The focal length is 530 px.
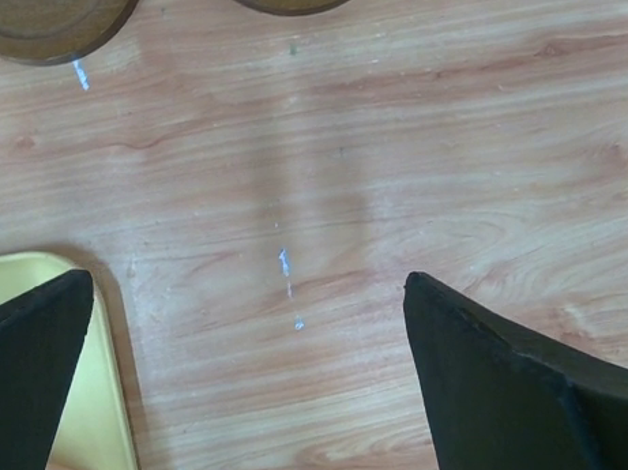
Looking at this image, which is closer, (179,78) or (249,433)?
(179,78)

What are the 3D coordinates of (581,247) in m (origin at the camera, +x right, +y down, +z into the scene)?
(0.130, 0.006, 0.270)

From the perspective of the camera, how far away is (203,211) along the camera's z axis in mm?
261

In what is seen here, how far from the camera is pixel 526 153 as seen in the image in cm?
26.4

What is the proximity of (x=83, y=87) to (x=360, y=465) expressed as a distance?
0.237 metres

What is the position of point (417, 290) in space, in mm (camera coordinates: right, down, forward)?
(27, 15, 143)

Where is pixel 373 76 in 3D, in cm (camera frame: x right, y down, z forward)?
(2.9, -7.6, 25.7)

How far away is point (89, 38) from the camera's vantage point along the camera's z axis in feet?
0.787

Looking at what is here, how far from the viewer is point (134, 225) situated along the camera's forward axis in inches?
10.25

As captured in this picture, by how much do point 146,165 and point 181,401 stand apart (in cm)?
12.2

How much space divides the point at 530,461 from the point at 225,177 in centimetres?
20.1

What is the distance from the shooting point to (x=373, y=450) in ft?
0.911

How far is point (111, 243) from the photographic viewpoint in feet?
0.856

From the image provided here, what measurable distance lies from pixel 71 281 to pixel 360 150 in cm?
16.2

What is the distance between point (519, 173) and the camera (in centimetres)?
26.5

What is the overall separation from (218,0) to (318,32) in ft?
0.166

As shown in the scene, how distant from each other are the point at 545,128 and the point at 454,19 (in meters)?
0.068

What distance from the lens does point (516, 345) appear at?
0.314 feet

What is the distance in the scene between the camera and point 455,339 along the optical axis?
0.114 m

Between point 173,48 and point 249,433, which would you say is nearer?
point 173,48
